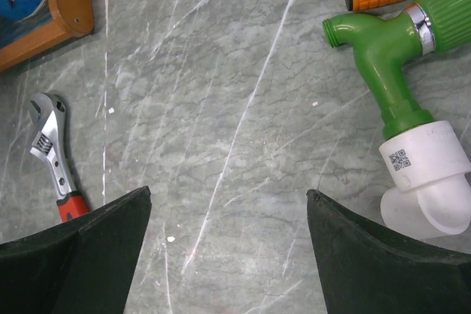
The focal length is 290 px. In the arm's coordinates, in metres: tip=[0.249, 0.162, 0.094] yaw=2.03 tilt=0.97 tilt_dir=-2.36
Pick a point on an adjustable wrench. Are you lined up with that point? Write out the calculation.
Adjustable wrench: at (46, 107)
Going straight down, the gripper lands at: (276, 184)
Error right in the picture ≈ -0.250 m
Error up in the picture ≈ 0.078 m
Picture right, in the arm's axes = (cos(yaw), sin(yaw)) = (cos(2.03), sin(2.03)) = (-0.443, 0.896)
Picture up, in the arm's axes = (-sin(yaw), cos(yaw)) = (-0.896, -0.443)
Move = error right * picture right + error up * picture up = -0.250 * (-0.443, 0.896) + 0.078 * (-0.896, -0.443) = (0.041, -0.259) m
Target = tip + move = (0.249, 0.162) + (0.041, -0.259) = (0.290, -0.097) m
Distance to move = sqrt(0.041^2 + (-0.259)^2) = 0.262 m
Lined up (within 0.02 m)? 0.262 >= 0.02, so no
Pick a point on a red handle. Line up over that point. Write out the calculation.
Red handle: at (72, 206)
Going straight down, the gripper lands at: (276, 184)
Error right in the picture ≈ -0.212 m
Error up in the picture ≈ -0.026 m
Picture right, in the arm's axes = (cos(yaw), sin(yaw)) = (cos(2.03), sin(2.03)) = (-0.443, 0.896)
Picture up, in the arm's axes = (-sin(yaw), cos(yaw)) = (-0.896, -0.443)
Move = error right * picture right + error up * picture up = -0.212 * (-0.443, 0.896) + (-0.026) * (-0.896, -0.443) = (0.117, -0.178) m
Target = tip + move = (0.249, 0.162) + (0.117, -0.178) = (0.366, -0.016) m
Distance to move = sqrt(0.117^2 + (-0.178)^2) = 0.213 m
Lined up to begin with (within 0.02 m)? 0.213 >= 0.02, so no
